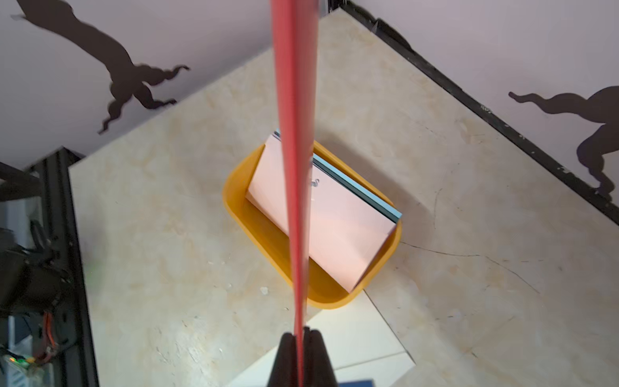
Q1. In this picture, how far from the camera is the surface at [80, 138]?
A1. About 585 millimetres.

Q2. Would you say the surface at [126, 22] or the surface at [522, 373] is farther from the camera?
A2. The surface at [126, 22].

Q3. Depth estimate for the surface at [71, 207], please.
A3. About 503 millimetres.

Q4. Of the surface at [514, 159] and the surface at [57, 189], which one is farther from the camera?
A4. The surface at [57, 189].

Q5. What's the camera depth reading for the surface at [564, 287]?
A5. About 346 millimetres.

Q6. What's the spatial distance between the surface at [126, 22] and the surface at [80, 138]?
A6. About 272 millimetres.

